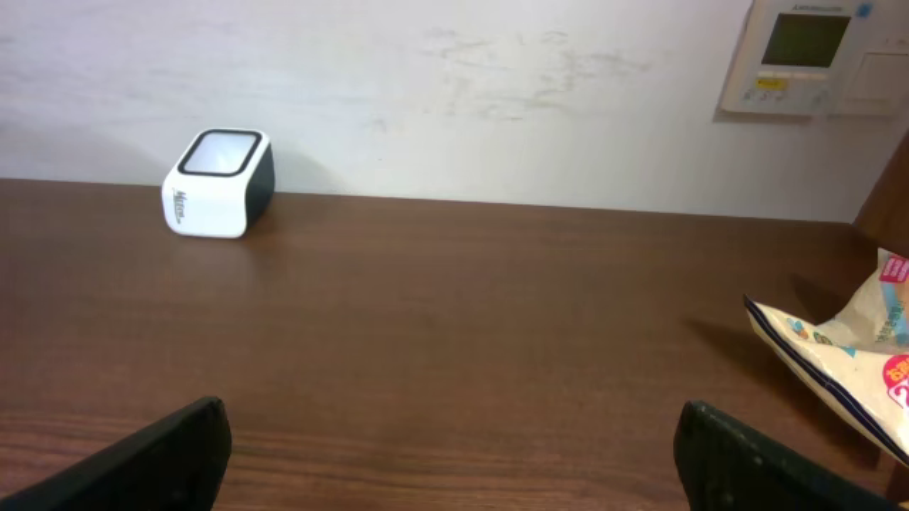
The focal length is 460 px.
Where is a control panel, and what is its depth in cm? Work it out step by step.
Location: (803, 58)
Opposite edges: (736, 57), (861, 57)
Apparent size = 861 - 736 = 125 px
True size ~ 13.8 cm
Depth = focal length * true size / apparent size = 460 * 13.8 / 125 = 50.8 cm
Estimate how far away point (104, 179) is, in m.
0.631
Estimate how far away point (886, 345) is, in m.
0.354
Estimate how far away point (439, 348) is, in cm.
36.6
